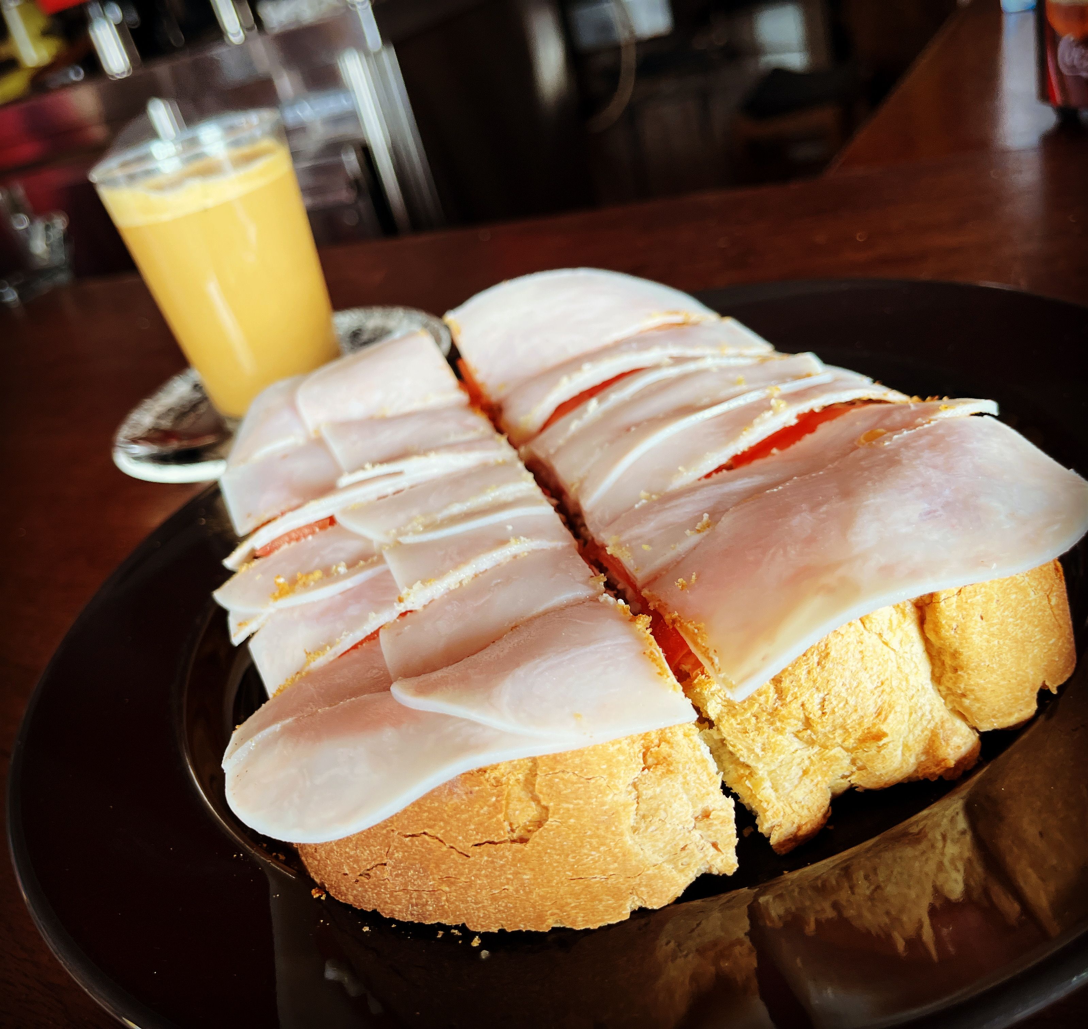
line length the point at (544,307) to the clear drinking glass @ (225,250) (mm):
134
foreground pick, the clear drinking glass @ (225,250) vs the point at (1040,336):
point at (1040,336)
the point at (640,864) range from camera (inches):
11
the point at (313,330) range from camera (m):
0.52
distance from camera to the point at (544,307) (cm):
41
